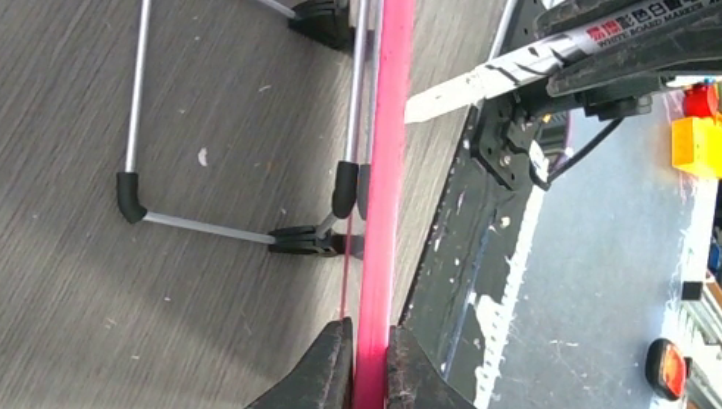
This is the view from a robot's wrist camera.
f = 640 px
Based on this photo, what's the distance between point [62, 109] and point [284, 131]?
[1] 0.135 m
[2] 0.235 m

1

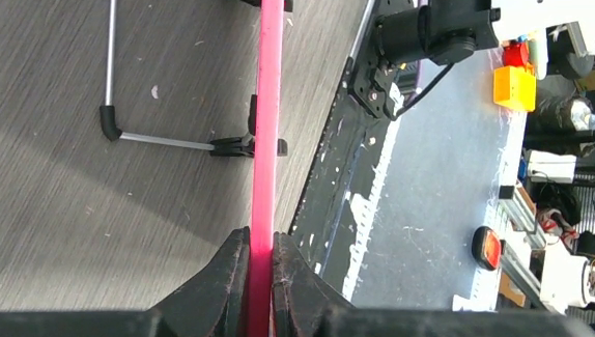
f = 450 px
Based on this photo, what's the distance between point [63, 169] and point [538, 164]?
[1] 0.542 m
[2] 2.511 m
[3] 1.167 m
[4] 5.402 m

2

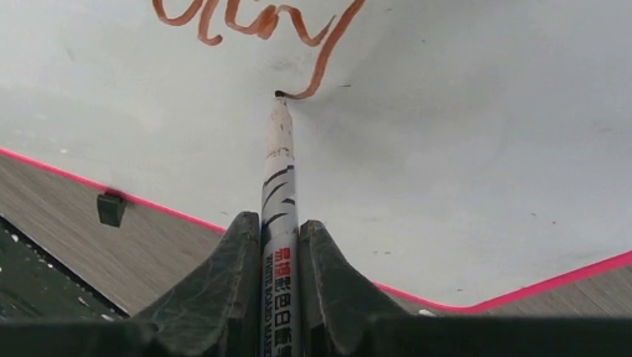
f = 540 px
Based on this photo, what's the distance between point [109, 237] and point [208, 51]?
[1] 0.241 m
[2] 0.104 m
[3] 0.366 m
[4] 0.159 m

1

